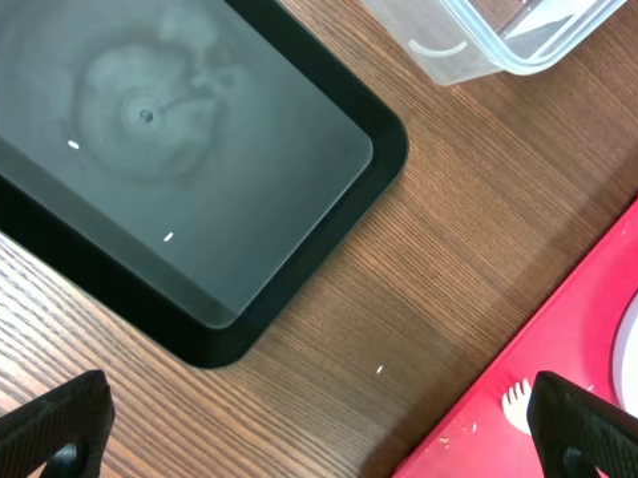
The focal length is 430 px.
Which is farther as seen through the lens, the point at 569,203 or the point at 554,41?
the point at 569,203

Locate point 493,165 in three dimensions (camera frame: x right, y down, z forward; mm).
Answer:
(122, -51, 299)

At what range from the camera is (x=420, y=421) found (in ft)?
1.059

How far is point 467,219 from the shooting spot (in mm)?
302

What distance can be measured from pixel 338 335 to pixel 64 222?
19.0 cm

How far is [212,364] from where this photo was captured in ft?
0.857

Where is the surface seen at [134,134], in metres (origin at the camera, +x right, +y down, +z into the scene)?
(-0.111, -0.063, 0.261)

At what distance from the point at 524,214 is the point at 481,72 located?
0.127 m

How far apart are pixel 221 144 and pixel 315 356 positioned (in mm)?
157

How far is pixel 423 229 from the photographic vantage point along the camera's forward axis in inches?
11.77

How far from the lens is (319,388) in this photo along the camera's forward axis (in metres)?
0.307

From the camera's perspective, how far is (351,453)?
1.048 feet

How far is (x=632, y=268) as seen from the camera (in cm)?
32.4

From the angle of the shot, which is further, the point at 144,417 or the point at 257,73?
the point at 144,417

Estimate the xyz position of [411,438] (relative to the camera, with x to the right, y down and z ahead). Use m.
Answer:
(0.070, 0.151, 0.324)

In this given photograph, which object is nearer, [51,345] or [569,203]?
[51,345]

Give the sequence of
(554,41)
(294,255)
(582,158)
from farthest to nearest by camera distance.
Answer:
1. (582,158)
2. (294,255)
3. (554,41)

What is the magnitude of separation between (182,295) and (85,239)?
0.068 m

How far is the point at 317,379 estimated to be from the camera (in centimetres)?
30.6

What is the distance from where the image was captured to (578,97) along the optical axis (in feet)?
0.983

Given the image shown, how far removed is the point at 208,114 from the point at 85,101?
0.232 ft

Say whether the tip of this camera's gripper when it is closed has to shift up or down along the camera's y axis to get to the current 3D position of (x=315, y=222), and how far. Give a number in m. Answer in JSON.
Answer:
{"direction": "up", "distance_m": 0.045}

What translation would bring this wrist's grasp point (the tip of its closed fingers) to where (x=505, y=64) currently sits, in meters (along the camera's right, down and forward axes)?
(0.082, -0.111, 0.093)

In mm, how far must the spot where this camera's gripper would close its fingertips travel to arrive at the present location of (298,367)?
215

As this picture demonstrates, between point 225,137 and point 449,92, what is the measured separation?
151 millimetres

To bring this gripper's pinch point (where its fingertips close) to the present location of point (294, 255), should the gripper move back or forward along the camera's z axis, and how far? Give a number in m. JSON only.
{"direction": "forward", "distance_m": 0.190}

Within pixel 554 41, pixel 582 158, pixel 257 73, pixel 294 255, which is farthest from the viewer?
pixel 582 158
